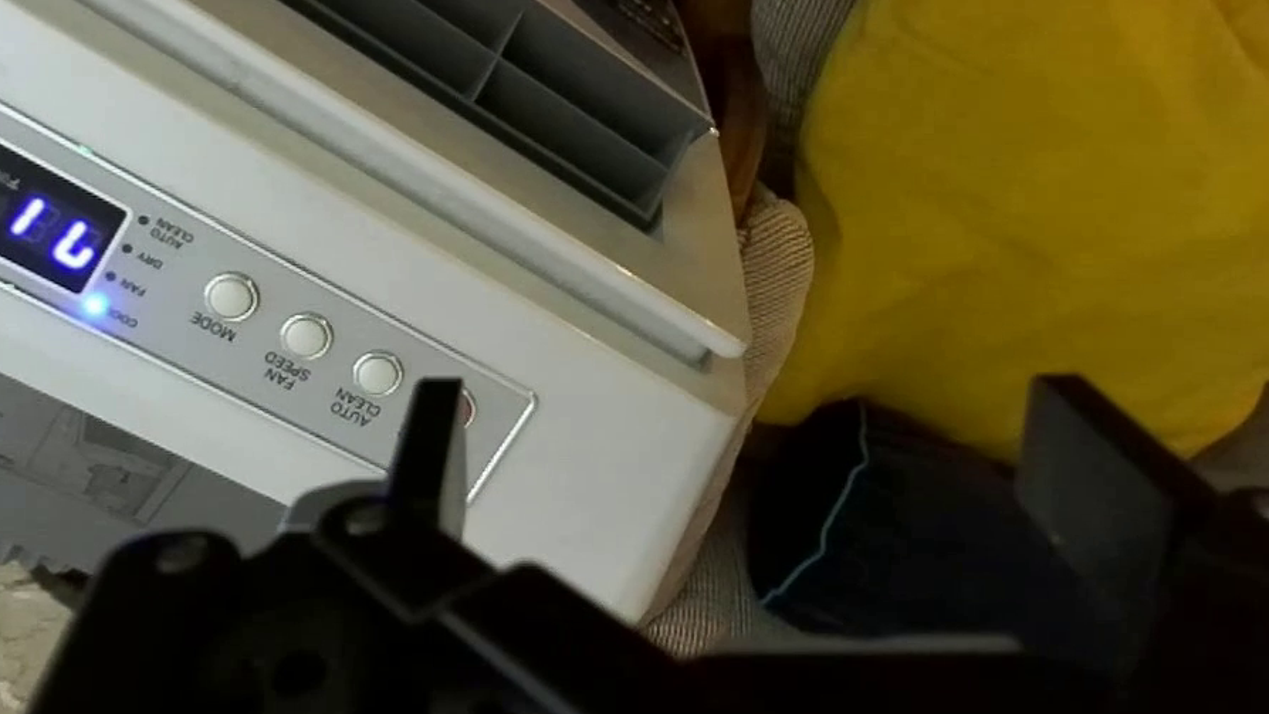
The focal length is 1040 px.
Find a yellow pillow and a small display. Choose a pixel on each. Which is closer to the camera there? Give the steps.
Yellow pillow: at (1124, 182), depth ~ 58.1 cm
Small display: at (33, 217), depth ~ 29.7 cm
Comparison: 29.7 < 58.1
Closer: small display
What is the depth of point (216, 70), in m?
0.304
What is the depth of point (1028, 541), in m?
0.683
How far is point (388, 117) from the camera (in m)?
0.319
